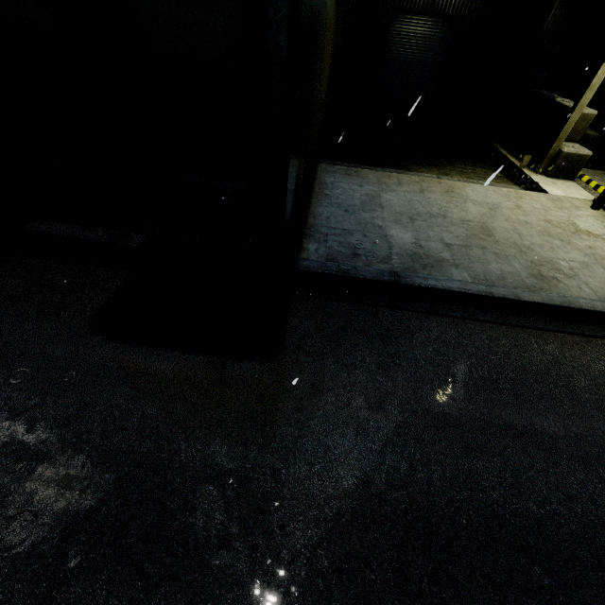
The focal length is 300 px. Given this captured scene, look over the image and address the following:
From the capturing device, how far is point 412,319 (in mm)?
5066

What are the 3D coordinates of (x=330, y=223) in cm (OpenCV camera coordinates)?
(61, -172, 659)

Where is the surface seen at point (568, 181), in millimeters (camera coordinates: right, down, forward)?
(9505, -4339, 10805)

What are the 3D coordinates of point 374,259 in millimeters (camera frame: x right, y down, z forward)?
(1376, -819, 5758)

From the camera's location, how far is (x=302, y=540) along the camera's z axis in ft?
9.25

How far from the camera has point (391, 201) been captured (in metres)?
7.67

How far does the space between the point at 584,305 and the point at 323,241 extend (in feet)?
15.5

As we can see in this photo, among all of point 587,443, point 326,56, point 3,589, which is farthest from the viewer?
point 326,56

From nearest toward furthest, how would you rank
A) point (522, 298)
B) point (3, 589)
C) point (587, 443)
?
point (3, 589), point (587, 443), point (522, 298)

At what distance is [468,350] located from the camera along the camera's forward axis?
4.68 meters

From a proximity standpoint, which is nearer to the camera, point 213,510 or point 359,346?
point 213,510

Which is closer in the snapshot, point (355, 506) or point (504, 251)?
point (355, 506)

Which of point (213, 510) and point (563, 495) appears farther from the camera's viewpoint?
point (563, 495)

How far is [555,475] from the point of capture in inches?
136

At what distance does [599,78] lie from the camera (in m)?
9.08

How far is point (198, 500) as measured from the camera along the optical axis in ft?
9.74

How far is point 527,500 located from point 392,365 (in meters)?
1.99

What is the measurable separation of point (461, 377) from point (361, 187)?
5.70 m

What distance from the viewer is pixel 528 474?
3432 millimetres

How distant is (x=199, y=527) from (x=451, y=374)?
3.59 metres

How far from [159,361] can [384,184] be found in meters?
7.30

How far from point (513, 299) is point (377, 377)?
305 cm

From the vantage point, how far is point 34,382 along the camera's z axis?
368cm
